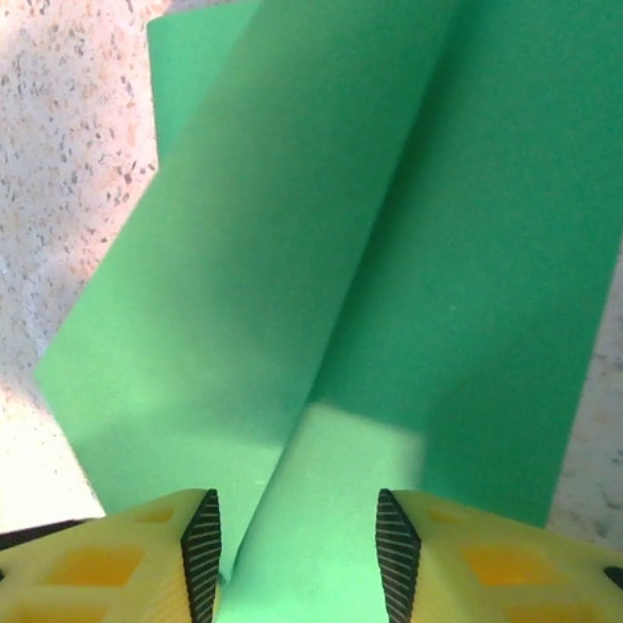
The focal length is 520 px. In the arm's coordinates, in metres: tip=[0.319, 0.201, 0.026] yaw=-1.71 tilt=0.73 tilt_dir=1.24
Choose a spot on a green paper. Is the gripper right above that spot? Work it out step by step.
Green paper: pixel (178, 368)
Spot straight below the gripper: (358, 466)
Gap right in the image ≈ -0.055 m
Gap up in the image ≈ 0.006 m
Image right, in the arm's axes = (cos(yaw), sin(yaw)) = (cos(-1.71), sin(-1.71)) = (-0.139, -0.990)
Image up, in the arm's axes = (-sin(yaw), cos(yaw)) = (0.990, -0.139)
Move = gap right × image right + gap up × image up = -0.055 × (-0.139, -0.990) + 0.006 × (0.990, -0.139) = (0.014, 0.054) m
Goal = tip + move = (0.319, 0.201) + (0.014, 0.054) = (0.333, 0.255) m
Length of the move = √(0.014² + 0.054²) = 0.056 m
Lined up (within 0.02 m)? 0.056 ≥ 0.02, so no
